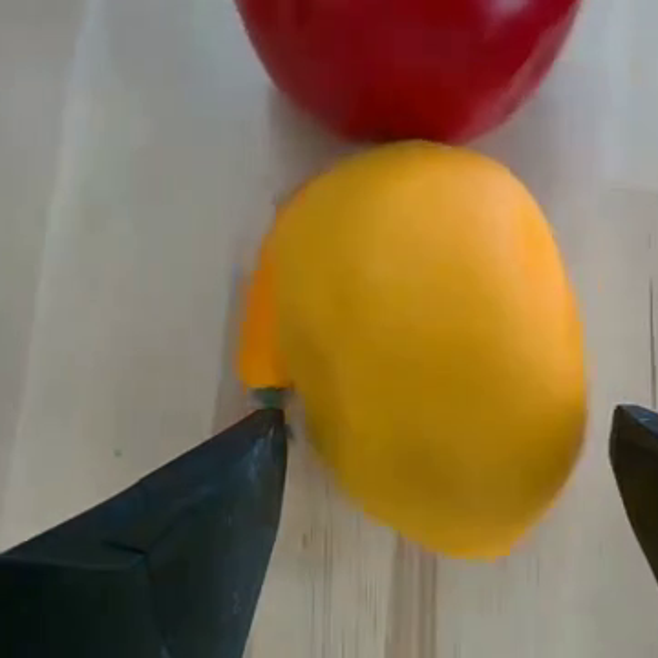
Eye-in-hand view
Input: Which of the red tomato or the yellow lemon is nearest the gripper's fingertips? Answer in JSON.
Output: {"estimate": "yellow lemon"}
